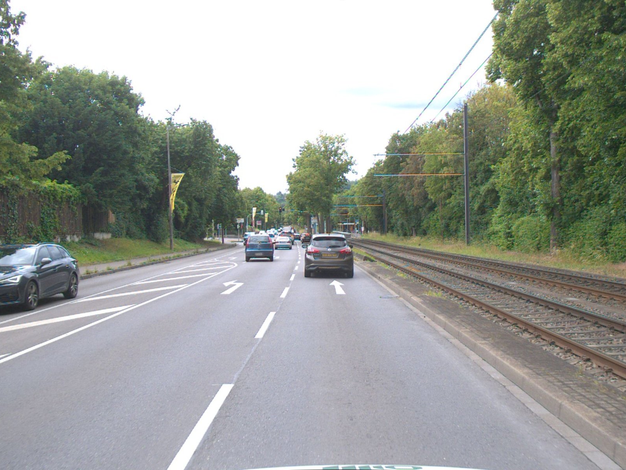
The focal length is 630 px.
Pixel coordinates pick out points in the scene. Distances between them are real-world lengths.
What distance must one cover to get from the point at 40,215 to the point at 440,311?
29.0m

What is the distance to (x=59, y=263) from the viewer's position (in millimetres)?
15703

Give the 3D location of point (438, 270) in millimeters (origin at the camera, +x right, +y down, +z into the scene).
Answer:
(5529, 1495, 27616)

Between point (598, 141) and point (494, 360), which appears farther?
point (598, 141)

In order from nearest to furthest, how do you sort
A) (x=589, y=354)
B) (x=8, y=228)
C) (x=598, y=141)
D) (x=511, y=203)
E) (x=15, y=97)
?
(x=589, y=354), (x=598, y=141), (x=15, y=97), (x=8, y=228), (x=511, y=203)

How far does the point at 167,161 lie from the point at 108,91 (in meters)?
15.5

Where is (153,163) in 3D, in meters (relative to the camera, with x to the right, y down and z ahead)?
(-14.68, -6.25, 58.74)

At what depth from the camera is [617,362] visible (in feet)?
24.9

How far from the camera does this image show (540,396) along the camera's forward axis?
5.88 meters

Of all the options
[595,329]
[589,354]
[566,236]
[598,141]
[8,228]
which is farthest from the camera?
[8,228]

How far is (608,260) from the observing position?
982 inches

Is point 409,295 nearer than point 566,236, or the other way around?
point 409,295

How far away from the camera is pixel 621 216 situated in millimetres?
25847

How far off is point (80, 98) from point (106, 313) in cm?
3328

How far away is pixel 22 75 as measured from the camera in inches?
952

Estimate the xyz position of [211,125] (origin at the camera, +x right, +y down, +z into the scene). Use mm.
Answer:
(-9418, -9767, 59409)

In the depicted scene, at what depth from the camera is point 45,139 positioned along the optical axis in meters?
40.6

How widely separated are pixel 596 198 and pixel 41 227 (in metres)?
28.4

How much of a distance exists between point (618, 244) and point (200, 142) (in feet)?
140

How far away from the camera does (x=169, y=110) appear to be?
199 feet

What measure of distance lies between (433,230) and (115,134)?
1575 inches

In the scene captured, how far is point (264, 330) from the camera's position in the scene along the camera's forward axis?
1013 centimetres

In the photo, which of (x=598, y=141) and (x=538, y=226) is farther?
(x=538, y=226)
